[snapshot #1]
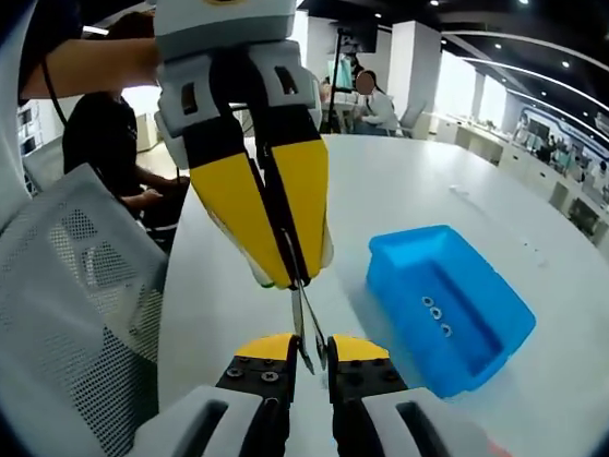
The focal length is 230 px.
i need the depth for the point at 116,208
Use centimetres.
It's roughly 19.5 cm from the lens.
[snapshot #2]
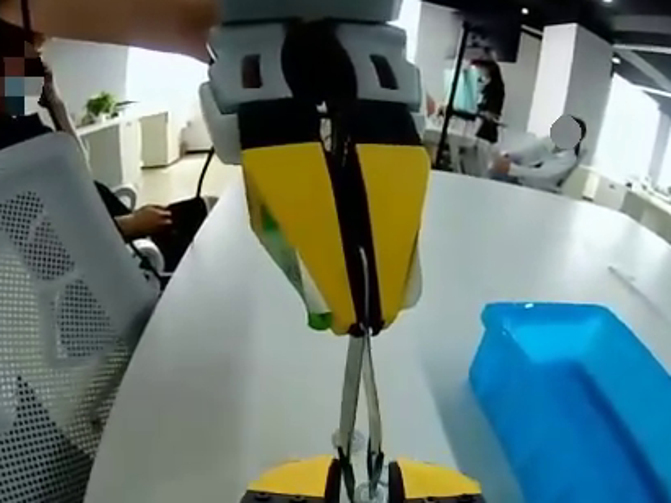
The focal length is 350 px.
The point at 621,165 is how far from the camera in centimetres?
It's roughly 352.6 cm from the lens.
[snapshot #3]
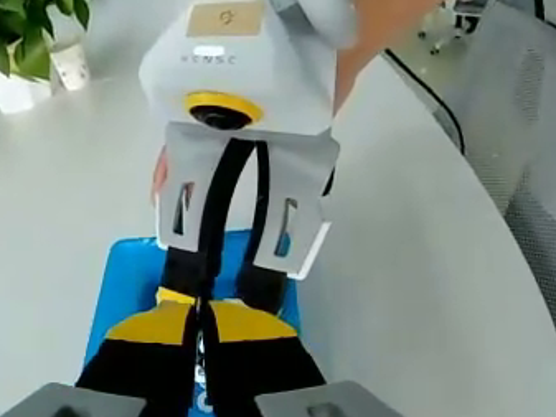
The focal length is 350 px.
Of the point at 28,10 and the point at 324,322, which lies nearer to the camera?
The point at 324,322 is closer.
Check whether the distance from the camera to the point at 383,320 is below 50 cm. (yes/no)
Yes
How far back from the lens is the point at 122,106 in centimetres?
Depth: 45.2 cm.
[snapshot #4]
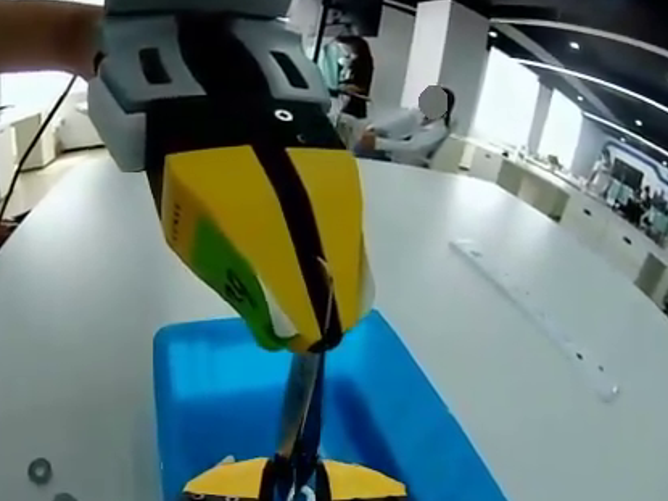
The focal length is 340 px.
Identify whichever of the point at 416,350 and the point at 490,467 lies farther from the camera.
My answer is the point at 416,350.
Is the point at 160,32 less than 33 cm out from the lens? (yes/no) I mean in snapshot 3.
No
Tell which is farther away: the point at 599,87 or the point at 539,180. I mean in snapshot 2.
That would be the point at 599,87.
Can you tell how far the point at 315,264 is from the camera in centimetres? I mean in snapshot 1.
7.6 cm, roughly.
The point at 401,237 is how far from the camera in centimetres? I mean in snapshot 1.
Somewhere near 22.7 cm.
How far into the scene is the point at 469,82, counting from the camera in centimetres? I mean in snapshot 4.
Close to 375.5 cm.
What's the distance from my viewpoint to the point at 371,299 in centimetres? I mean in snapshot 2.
Close to 7.4 cm.
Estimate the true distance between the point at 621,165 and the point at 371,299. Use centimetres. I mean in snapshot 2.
approx 539.8 cm
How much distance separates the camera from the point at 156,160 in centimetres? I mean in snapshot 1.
Around 273.3 cm.
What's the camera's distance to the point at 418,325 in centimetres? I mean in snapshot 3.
23.2 cm from the camera.
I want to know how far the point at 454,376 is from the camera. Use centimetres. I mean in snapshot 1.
It's 11.4 cm away.
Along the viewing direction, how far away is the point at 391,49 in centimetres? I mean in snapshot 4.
Looks like 385.8 cm.
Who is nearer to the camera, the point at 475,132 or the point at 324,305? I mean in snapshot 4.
The point at 324,305.
